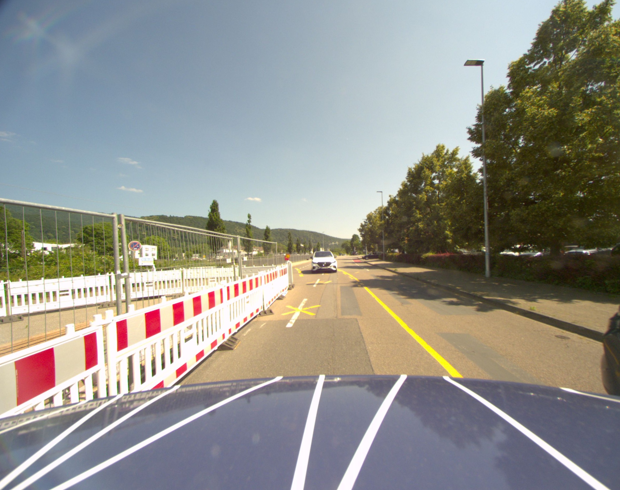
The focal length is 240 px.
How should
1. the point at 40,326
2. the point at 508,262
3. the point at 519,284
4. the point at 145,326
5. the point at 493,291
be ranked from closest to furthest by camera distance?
the point at 145,326 → the point at 40,326 → the point at 493,291 → the point at 519,284 → the point at 508,262

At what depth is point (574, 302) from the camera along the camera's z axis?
6167mm

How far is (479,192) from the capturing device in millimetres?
11632

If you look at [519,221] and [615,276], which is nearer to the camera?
[615,276]

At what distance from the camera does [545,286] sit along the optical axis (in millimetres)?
8207

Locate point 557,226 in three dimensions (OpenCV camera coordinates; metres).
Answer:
(8.40, -0.64, 7.72)

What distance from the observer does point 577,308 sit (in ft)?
18.6

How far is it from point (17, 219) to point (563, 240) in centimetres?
10672

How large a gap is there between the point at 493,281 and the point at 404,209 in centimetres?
1538

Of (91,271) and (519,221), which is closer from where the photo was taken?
(519,221)

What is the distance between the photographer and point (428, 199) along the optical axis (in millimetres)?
22125

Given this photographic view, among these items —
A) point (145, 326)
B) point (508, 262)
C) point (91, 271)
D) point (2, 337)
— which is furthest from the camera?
point (91, 271)

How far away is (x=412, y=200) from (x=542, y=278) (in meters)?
15.0

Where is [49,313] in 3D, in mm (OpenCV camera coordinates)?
(-7898, 2117, 7740)

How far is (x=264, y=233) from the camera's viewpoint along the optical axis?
3452cm

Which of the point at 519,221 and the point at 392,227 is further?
the point at 392,227

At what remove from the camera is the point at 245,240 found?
88.7 feet

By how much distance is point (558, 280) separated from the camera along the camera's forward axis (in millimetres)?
7677

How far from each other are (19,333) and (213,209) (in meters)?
14.8

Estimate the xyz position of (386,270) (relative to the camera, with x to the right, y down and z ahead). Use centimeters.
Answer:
(645, 217, 1975)

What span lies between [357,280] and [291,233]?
35.8m

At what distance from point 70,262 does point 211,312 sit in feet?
53.5

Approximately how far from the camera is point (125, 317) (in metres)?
7.32
